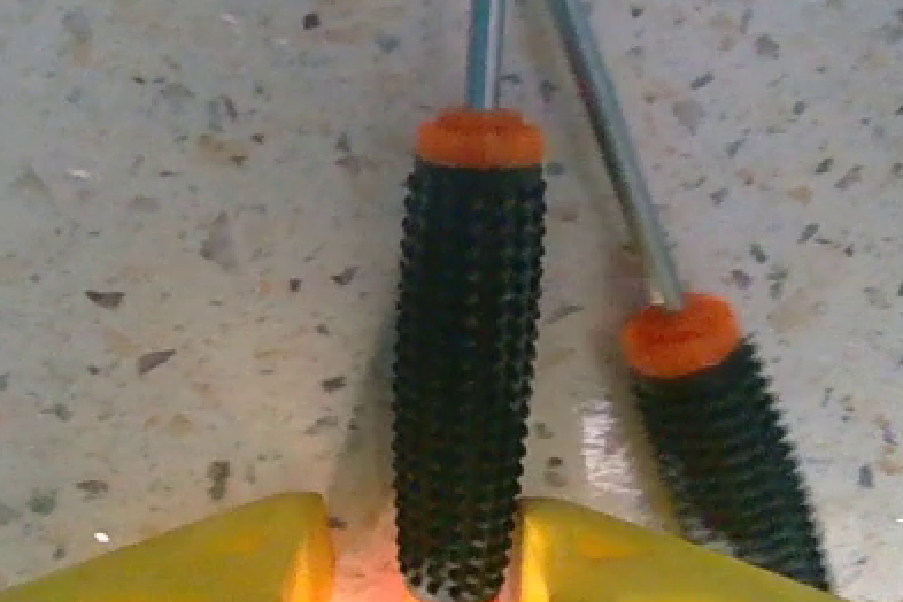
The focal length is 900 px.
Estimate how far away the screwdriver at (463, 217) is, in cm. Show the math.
Real size ≈ 1.2 cm
Opposite edges: (406, 212), (543, 224)
Size in the image = sqrt((543 - 406)^2 + (224 - 212)^2) = 138 px
Distance from the camera = focal length * real size / size in the image = 900 * 1.2 / 138 = 7.8 cm
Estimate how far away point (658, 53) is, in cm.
8.6
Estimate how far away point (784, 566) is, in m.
0.091
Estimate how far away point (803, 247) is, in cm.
9.3
